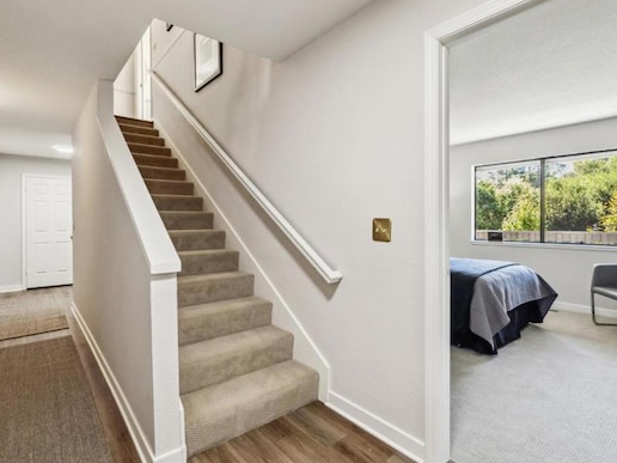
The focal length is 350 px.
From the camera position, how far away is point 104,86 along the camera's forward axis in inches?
105

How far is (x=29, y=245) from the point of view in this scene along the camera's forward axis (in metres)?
5.66

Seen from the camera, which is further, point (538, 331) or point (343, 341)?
point (538, 331)

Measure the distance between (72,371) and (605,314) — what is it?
5.51 meters

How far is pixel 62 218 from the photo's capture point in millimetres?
5967

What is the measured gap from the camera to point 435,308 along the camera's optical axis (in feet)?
5.29

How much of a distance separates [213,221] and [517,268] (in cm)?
311

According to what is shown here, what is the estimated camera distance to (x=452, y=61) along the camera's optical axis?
9.10 feet

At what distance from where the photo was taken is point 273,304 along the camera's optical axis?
2.60 m

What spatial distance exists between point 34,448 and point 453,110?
4.49 meters

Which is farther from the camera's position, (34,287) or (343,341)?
(34,287)

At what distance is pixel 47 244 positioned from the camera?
19.1 feet

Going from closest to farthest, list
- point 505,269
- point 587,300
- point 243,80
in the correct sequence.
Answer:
point 243,80 → point 505,269 → point 587,300

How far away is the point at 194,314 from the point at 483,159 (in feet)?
16.2

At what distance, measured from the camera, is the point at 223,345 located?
2.17 metres

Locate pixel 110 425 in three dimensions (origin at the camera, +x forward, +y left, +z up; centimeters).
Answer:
(192, 110, -108)

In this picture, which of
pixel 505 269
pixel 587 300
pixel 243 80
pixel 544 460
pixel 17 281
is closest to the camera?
pixel 544 460

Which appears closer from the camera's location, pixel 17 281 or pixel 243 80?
pixel 243 80

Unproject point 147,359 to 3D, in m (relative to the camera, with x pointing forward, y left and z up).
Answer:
(1.59, 0.74, -0.59)

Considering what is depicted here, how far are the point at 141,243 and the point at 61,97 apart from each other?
2.38 m

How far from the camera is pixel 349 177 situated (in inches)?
78.5

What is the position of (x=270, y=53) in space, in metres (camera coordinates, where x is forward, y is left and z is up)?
(2.36, 0.26, 1.23)

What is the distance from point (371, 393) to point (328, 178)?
124 centimetres
